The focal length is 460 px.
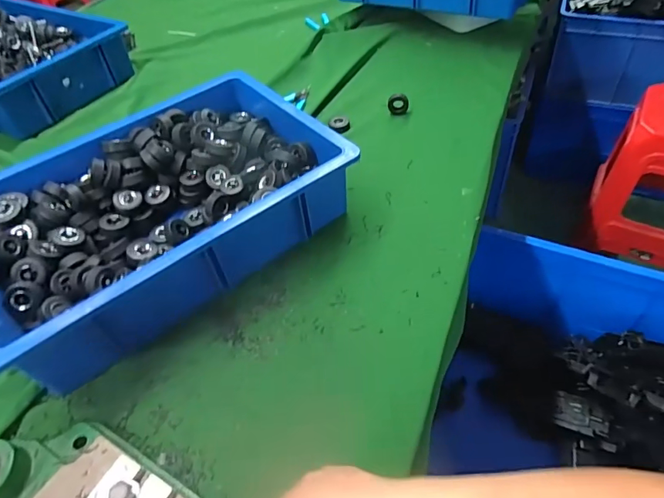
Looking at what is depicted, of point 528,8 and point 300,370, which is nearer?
point 300,370

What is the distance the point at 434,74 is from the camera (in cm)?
86.0

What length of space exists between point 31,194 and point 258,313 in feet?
1.115

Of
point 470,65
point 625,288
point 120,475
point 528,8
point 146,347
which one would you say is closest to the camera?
point 120,475

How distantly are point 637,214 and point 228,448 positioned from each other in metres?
1.620

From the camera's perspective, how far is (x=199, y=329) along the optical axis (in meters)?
0.555

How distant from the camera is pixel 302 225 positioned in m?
0.586

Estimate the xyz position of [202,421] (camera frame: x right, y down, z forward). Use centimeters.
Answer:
(-13.1, 17.5, 49.0)

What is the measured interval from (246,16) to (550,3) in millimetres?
1157

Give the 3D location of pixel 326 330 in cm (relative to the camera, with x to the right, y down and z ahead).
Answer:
(-0.6, 9.4, 53.8)

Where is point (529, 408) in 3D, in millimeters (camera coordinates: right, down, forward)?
(372, 298, 861)

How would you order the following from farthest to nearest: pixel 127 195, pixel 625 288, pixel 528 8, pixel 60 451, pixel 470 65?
pixel 528 8 > pixel 470 65 > pixel 625 288 > pixel 127 195 > pixel 60 451

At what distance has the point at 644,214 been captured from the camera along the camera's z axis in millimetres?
1518

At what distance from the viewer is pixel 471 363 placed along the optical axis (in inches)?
36.03

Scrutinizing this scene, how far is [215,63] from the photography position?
3.161 ft

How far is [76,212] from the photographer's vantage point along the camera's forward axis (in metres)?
0.617

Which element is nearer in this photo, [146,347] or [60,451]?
[60,451]

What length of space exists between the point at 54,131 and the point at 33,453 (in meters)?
0.623

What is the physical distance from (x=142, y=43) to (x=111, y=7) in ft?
1.288

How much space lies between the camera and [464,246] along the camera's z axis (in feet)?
1.931

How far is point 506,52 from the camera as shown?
2.847 feet

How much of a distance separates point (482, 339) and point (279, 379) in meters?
0.539

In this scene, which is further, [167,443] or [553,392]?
[553,392]
